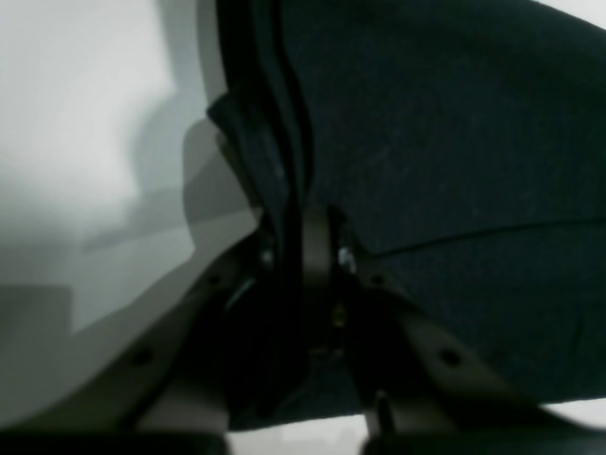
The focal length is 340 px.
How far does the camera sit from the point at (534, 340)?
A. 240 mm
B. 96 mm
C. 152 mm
C
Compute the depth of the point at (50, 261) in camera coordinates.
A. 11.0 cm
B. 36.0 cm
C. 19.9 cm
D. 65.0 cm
A
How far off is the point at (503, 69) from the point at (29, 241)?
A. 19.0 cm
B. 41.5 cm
A
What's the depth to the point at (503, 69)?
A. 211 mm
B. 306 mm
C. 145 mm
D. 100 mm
C
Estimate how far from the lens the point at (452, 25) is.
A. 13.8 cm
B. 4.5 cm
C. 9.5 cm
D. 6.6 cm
A
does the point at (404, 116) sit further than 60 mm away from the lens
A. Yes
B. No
A
